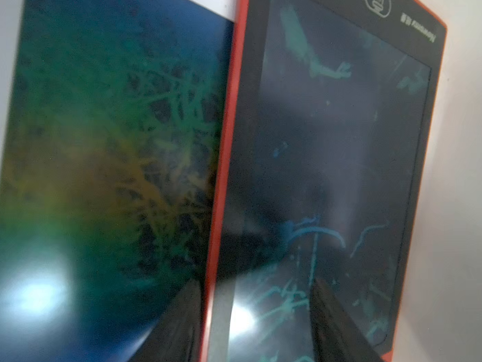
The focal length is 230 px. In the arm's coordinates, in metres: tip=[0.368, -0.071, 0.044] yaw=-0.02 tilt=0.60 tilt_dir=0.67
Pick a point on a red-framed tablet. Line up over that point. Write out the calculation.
Red-framed tablet: at (339, 42)
Going straight down, the gripper lands at: (248, 292)
Gap right in the image: about 0.048 m
Gap up in the image: about 0.101 m
Image right, in the arm's axes = (cos(yaw), sin(yaw)) = (cos(-0.02), sin(-0.02)) = (1.000, -0.020)
Image up, in the arm's axes = (-sin(yaw), cos(yaw)) = (0.020, 1.000)
Move = gap right * image right + gap up * image up = 0.048 * (1.000, -0.020) + 0.101 * (0.020, 1.000) = (0.050, 0.100) m
Goal = tip + move = (0.368, -0.071) + (0.050, 0.100) = (0.418, 0.029) m
Distance to move = sqrt(0.050^2 + 0.100^2) = 0.112 m
Lined up before moving (within 0.02 m)? 0.112 >= 0.02, so no
